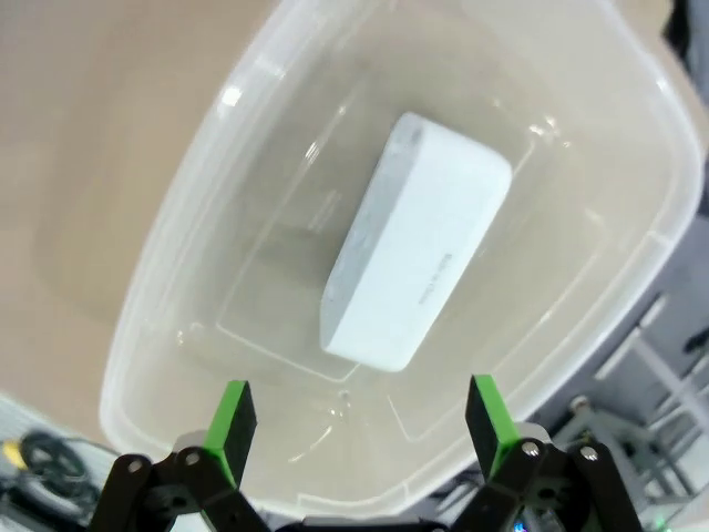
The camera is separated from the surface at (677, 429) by 1.761 m.
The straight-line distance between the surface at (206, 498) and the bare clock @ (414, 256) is 0.138 m.
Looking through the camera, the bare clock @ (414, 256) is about 0.189 m away.
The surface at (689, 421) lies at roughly 1.734 m from the camera.
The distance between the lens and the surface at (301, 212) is 0.248 m.
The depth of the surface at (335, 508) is 0.255 m.
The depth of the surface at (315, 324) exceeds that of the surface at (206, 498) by 0.205 m.
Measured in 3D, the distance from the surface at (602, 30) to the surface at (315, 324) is 0.252 m.
